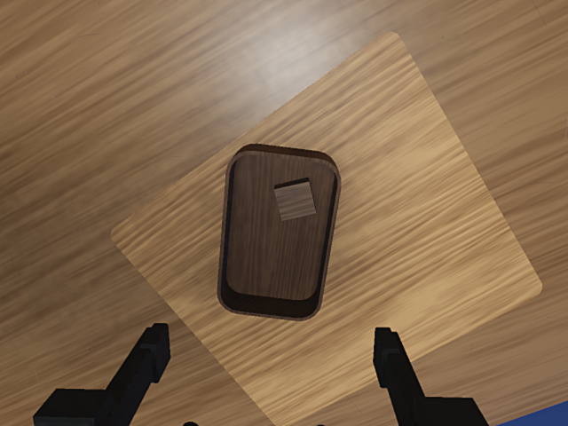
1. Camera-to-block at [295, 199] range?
11.7 inches
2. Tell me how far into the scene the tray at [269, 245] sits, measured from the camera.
12.7 inches
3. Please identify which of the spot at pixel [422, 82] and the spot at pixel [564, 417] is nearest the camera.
the spot at pixel [422, 82]
